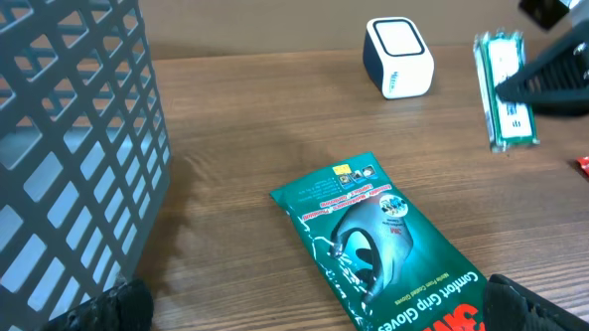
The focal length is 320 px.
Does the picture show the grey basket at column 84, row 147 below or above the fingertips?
Above.
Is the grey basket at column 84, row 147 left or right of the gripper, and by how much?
Left by 0.141 metres.
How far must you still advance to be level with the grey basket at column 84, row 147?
0.111 metres.
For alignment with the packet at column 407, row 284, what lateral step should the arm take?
Right by 0.080 metres.
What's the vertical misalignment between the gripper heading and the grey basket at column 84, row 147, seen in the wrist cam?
Up by 0.005 metres.
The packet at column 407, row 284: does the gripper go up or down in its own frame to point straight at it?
Down.
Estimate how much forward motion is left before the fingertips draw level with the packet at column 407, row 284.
0.147 metres.
